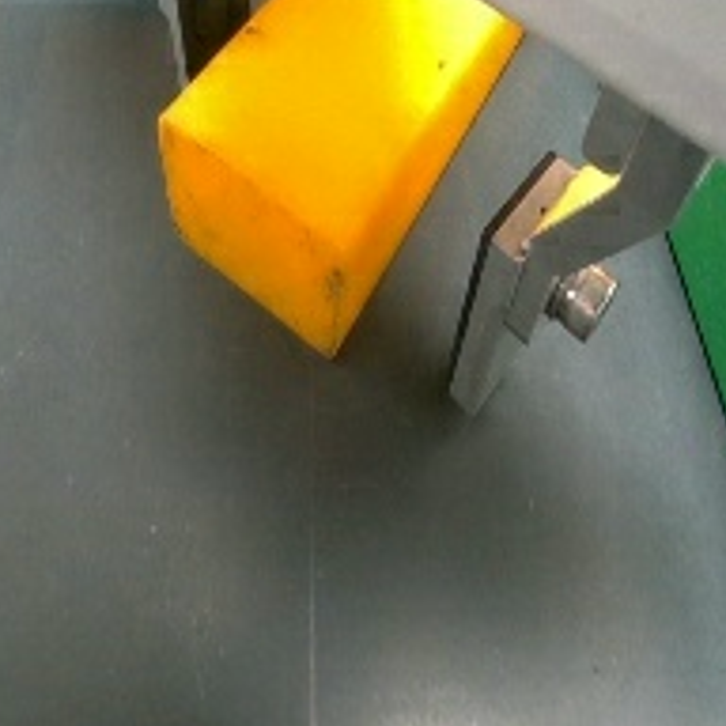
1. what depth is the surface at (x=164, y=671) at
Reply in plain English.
From the lens, the surface at (x=164, y=671) is about 11.0 centimetres away.
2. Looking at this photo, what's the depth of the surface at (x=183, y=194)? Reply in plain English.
Relative to the camera, the surface at (x=183, y=194) sits at a depth of 13.6 centimetres.
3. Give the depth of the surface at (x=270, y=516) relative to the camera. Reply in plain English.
From the viewpoint of this photo, the surface at (x=270, y=516) is 12.5 centimetres away.
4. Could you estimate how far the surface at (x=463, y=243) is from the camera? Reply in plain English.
The distance from the camera to the surface at (x=463, y=243) is 16.0 centimetres.
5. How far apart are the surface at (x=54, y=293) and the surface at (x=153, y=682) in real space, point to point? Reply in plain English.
The direct distance between the surface at (x=54, y=293) and the surface at (x=153, y=682) works out to 7.5 centimetres.
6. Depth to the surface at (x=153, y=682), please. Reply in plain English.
Looking through the camera, the surface at (x=153, y=682) is about 10.9 centimetres away.
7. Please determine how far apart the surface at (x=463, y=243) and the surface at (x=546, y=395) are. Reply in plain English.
Measured point to point, the surface at (x=463, y=243) and the surface at (x=546, y=395) are 3.7 centimetres apart.
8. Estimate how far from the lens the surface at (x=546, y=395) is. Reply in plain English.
Measured from the camera, the surface at (x=546, y=395) is 14.5 centimetres away.
